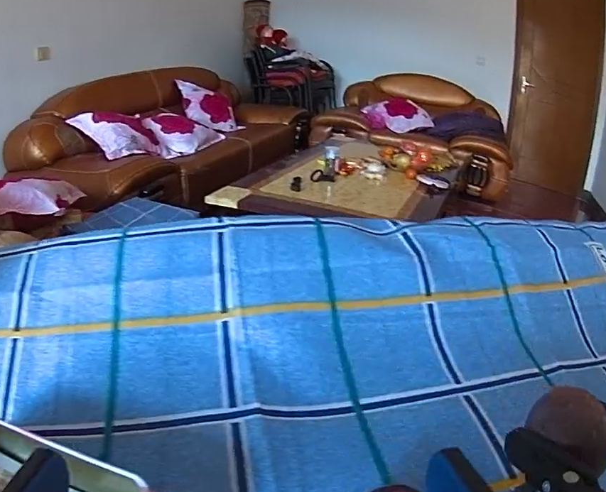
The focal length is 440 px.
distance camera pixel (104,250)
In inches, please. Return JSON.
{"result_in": 12.1}
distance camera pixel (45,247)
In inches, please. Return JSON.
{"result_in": 12.0}
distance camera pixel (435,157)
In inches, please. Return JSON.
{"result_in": 83.7}
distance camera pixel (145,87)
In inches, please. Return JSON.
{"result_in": 103.1}
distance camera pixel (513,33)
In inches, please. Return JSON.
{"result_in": 130.4}
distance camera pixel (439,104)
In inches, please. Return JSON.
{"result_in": 134.2}
